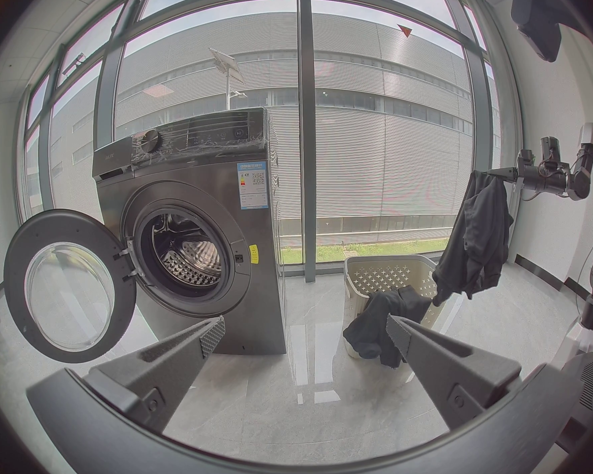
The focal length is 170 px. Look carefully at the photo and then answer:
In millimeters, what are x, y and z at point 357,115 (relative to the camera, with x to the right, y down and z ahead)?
(365, -738, 882)

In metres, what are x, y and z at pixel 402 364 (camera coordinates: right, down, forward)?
(0.420, 0.514, 0.529)

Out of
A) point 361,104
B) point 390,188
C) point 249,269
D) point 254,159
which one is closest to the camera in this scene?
point 254,159

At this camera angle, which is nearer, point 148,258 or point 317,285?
point 148,258

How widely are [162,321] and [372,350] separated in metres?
0.748

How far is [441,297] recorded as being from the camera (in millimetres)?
222

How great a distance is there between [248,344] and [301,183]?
815 mm

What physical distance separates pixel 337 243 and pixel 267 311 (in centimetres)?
78.7

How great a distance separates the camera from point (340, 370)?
0.560m

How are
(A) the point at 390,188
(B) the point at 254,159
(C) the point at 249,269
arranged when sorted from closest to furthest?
(B) the point at 254,159
(C) the point at 249,269
(A) the point at 390,188

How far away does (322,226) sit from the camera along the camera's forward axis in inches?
45.10

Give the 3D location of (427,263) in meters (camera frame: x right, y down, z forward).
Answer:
(0.540, 0.113, 0.610)

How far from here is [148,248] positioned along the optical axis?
482mm

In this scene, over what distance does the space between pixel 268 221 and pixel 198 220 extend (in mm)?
185

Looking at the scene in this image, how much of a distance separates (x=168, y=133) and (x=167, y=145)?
3.1 centimetres

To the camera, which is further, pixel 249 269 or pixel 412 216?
pixel 412 216

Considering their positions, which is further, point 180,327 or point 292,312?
point 292,312

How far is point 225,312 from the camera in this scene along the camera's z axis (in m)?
0.528

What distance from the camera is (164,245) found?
550mm

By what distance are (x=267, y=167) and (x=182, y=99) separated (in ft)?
3.425

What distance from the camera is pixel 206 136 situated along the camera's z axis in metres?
0.337

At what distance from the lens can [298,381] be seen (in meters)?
0.530

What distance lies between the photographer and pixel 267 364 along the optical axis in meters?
0.600
